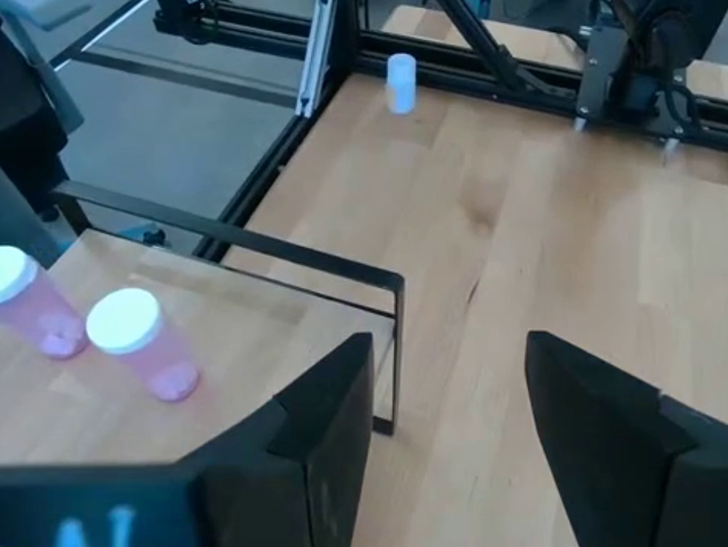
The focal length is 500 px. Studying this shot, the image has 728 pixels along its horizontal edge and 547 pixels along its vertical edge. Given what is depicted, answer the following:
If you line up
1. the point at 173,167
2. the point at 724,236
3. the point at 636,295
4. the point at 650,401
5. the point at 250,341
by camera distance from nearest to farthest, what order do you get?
the point at 650,401 → the point at 250,341 → the point at 636,295 → the point at 724,236 → the point at 173,167

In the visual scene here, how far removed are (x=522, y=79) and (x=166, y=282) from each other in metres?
0.48

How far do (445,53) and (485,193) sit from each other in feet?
0.79

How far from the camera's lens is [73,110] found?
1.14 metres

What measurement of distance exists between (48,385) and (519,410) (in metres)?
0.31

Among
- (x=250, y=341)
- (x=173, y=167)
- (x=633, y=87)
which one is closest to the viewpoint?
(x=250, y=341)

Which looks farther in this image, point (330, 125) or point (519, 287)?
point (330, 125)

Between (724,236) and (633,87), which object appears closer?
(724,236)

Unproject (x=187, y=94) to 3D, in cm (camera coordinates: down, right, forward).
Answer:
(-70.2, -68.9, 201.0)

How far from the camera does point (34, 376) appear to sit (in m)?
0.26

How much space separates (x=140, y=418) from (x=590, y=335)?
0.35 m

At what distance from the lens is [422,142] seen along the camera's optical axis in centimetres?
57.2

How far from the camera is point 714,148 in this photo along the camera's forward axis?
54.2 cm

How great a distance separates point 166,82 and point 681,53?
2011mm

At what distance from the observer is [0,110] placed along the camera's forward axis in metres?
0.92

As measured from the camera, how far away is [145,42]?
224.0 centimetres

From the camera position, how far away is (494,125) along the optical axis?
585mm

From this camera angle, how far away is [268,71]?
208.1cm

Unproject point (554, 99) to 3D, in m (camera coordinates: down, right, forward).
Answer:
(-0.210, 0.230, 0.578)

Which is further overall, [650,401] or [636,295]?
[636,295]

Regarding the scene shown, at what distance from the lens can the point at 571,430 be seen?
8.6 centimetres

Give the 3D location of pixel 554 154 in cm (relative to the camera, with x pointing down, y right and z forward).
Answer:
(-13.6, 21.9, 55.0)

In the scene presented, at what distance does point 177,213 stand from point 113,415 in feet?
0.35
